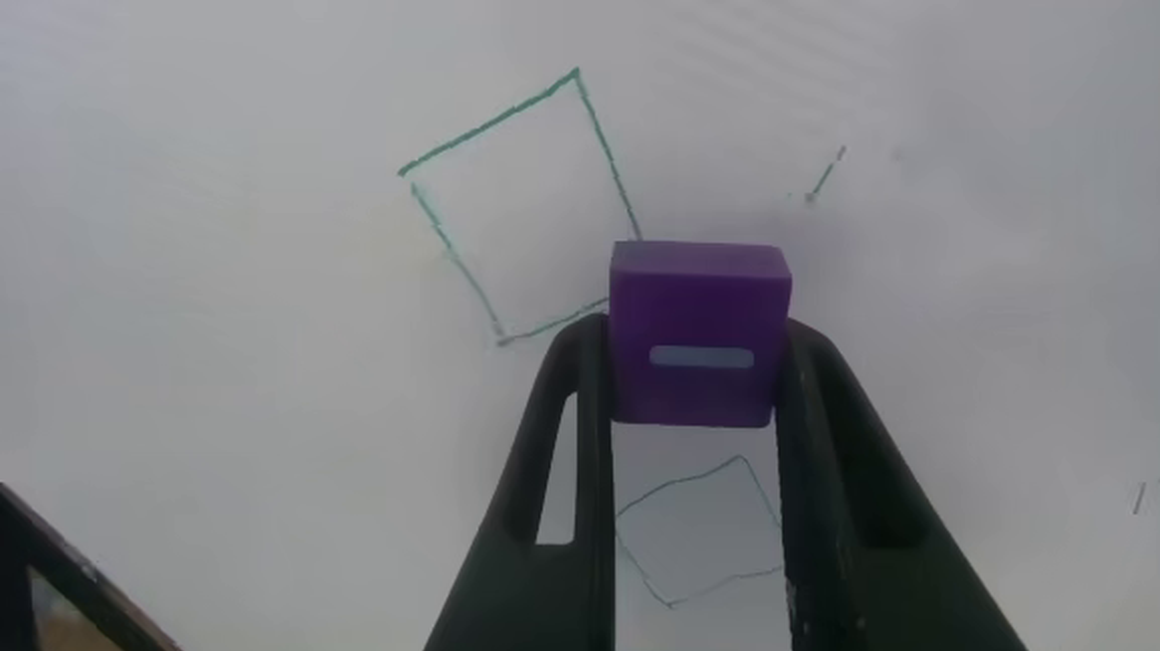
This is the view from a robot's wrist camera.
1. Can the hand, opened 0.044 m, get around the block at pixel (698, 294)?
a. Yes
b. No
a
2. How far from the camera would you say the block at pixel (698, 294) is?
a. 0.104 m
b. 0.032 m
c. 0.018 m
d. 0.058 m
a
